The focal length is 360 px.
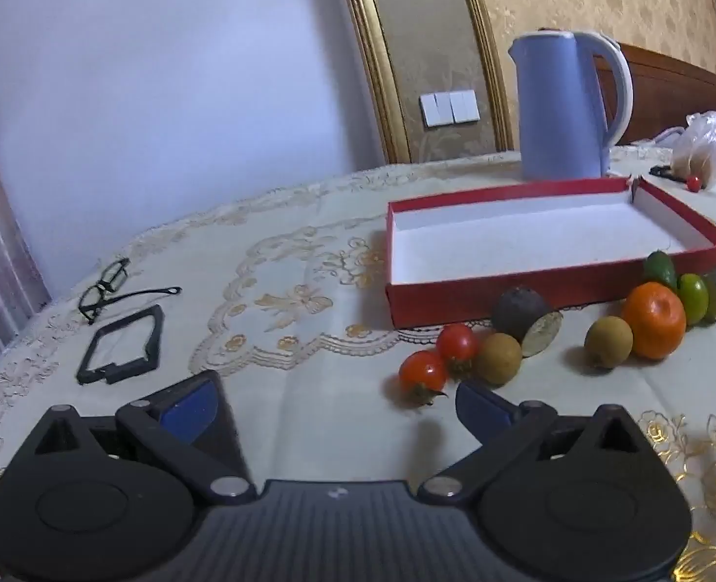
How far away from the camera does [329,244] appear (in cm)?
40.2

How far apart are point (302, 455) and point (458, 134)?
0.978 m

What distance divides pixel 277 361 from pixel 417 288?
0.341ft

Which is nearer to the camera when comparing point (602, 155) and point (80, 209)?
point (602, 155)

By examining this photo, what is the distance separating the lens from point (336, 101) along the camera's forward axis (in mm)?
917

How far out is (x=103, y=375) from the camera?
25.1 cm

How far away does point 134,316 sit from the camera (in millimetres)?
338

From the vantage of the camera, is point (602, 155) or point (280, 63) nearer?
point (602, 155)

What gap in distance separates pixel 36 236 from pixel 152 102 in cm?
60.7

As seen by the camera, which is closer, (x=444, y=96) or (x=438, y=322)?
(x=438, y=322)

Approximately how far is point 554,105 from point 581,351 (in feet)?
1.278

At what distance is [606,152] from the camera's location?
41.3cm

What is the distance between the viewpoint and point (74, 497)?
0.043m

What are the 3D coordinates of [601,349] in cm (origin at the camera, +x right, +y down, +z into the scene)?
(13.0, 3.1, 16.1)

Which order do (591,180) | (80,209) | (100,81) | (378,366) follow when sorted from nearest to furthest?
(378,366)
(591,180)
(100,81)
(80,209)

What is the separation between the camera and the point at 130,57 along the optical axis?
0.722 metres

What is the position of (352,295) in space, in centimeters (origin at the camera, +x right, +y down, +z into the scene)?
(-0.4, 0.4, 29.5)

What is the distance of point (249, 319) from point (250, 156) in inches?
30.72

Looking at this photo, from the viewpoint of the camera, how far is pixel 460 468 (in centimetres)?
6.7

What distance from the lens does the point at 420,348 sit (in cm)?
22.3

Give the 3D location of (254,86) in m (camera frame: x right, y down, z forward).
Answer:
(-0.275, -0.558, 0.854)

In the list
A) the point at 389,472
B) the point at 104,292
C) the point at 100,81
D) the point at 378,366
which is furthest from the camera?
the point at 100,81

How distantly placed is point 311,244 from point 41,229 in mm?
1079
